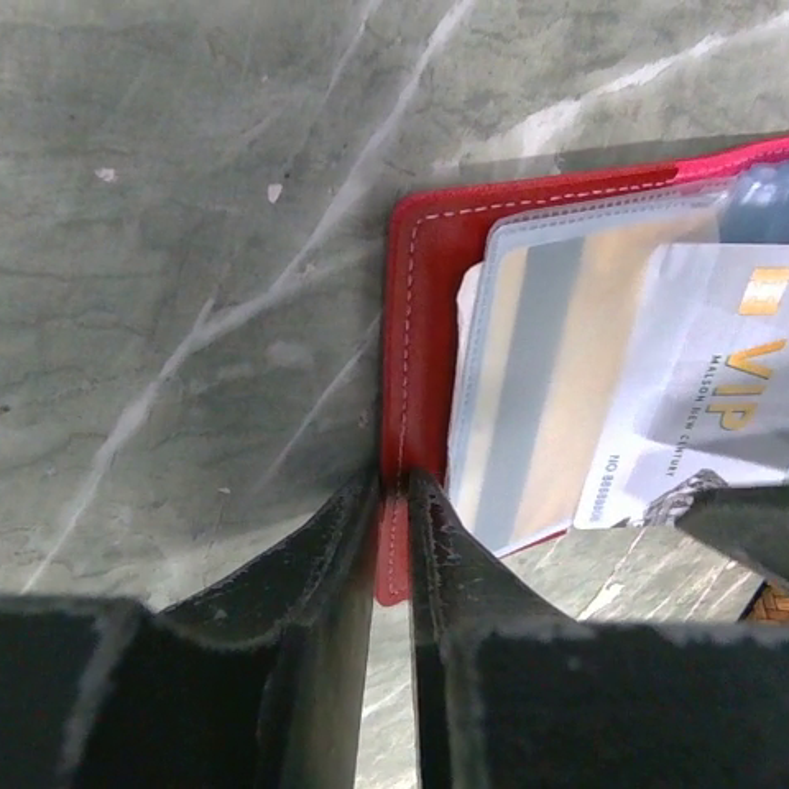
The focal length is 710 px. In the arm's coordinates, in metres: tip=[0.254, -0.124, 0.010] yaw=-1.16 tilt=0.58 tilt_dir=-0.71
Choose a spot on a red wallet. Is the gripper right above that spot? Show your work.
Red wallet: at (444, 221)
Spot straight below the gripper: (382, 470)
Offset right in the picture ≈ 0.010 m
Offset up in the picture ≈ 0.056 m
Picture right, in the arm's axes = (cos(yaw), sin(yaw)) = (cos(-1.16), sin(-1.16)) = (0.399, -0.917)
Picture up, in the arm's axes = (-sin(yaw), cos(yaw)) = (0.917, 0.399)
Move = offset right * picture right + offset up * picture up = 0.010 * (0.399, -0.917) + 0.056 * (0.917, 0.399) = (0.055, 0.013) m
Goal = tip + move = (0.254, -0.124) + (0.055, 0.013) = (0.309, -0.111) m
Length of the move = sqrt(0.055^2 + 0.013^2) = 0.057 m
Lined up (within 0.02 m)? 0.057 >= 0.02, so no
